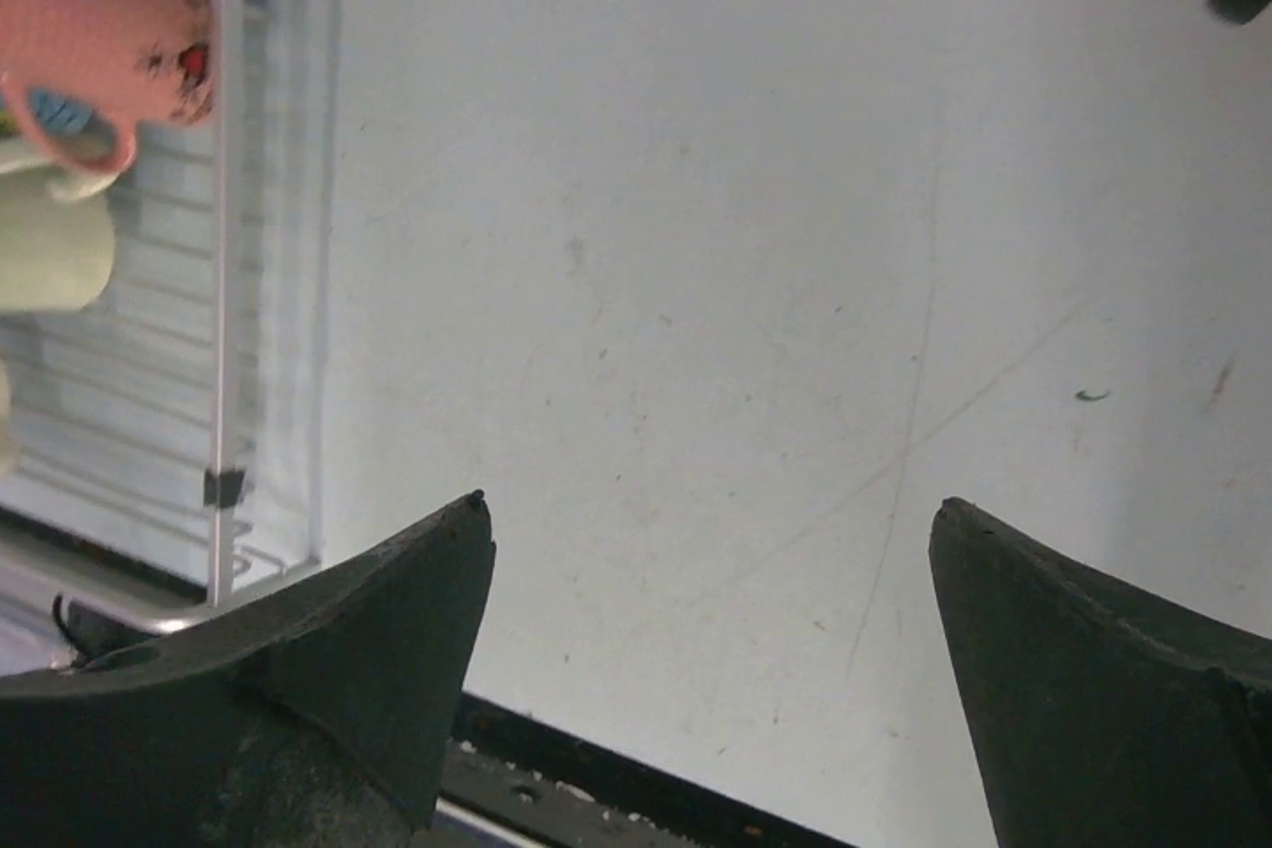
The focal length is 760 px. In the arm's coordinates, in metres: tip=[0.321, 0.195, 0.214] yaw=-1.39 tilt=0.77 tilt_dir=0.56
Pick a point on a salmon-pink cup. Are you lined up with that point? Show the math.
Salmon-pink cup: pixel (115, 53)
Going straight down, the gripper lands at: (869, 381)
Gap right in the picture ≈ -0.301 m
Gap up in the picture ≈ 0.137 m
Picture right, in the arm's axes = (cos(yaw), sin(yaw)) = (cos(-1.39), sin(-1.39)) = (0.180, -0.984)
Picture up, in the arm's axes = (-sin(yaw), cos(yaw)) = (0.984, 0.180)
Move = gap right · picture right + gap up · picture up = -0.301 · (0.180, -0.984) + 0.137 · (0.984, 0.180) = (0.081, 0.321) m
New position = tip + move = (0.321, 0.195) + (0.081, 0.321) = (0.402, 0.516) m
Length of the move = √(0.081² + 0.321²) = 0.331 m
Lined up (within 0.02 m)? 0.331 ≥ 0.02, so no
